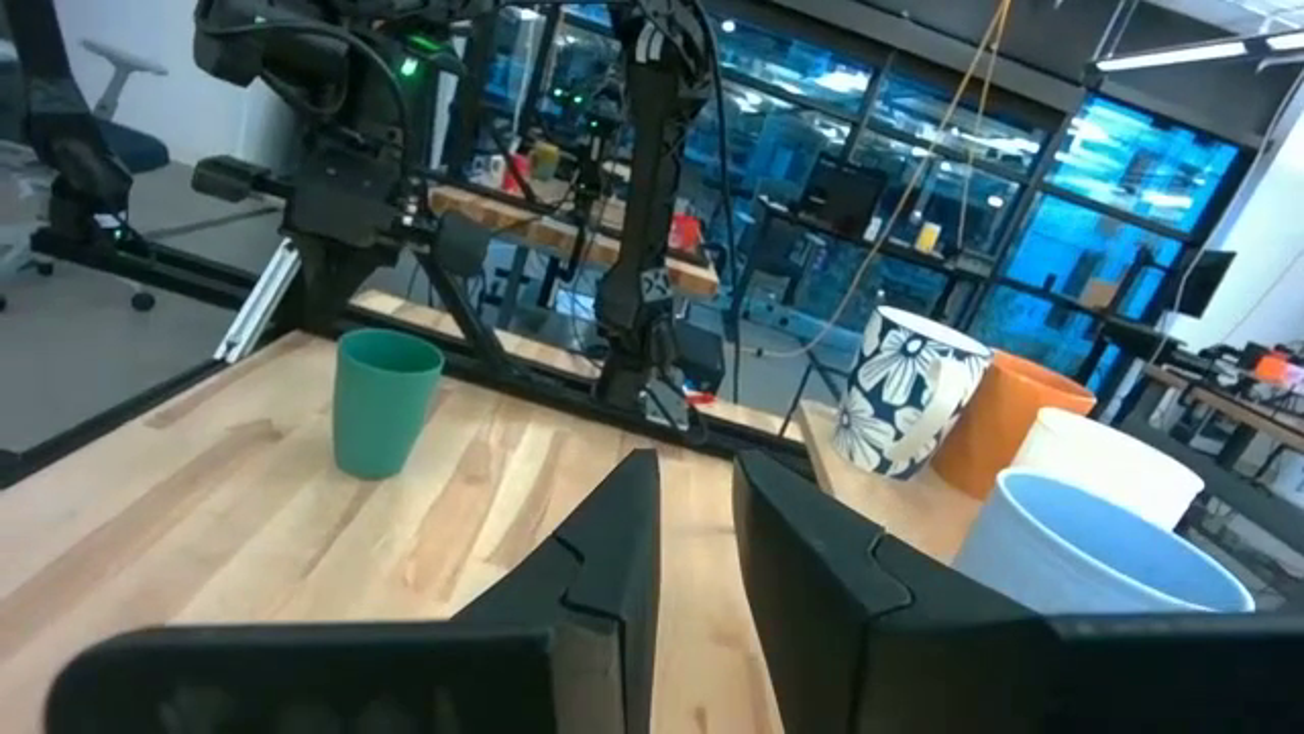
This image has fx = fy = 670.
Would 'it's to the right of the dark green cup' be a correct hint for locating the orange mug @ 1021,388 in this photo?
yes

If the items were numbered upward starting from the bottom of the picture, which of the light blue mug @ 1062,549 or the dark green cup gets the larger number?
the dark green cup

If you slide a card upward over the picture from the bottom, which of the dark green cup or the light blue mug @ 1062,549 disappears sooner?
the light blue mug

Which side of the orange mug @ 1021,388 needs a block so the dark green cup can't slide sideways into it, left or right, from the camera's view?
left

Is the light blue mug @ 1062,549's pixel x-coordinate greater than half the image width?
yes

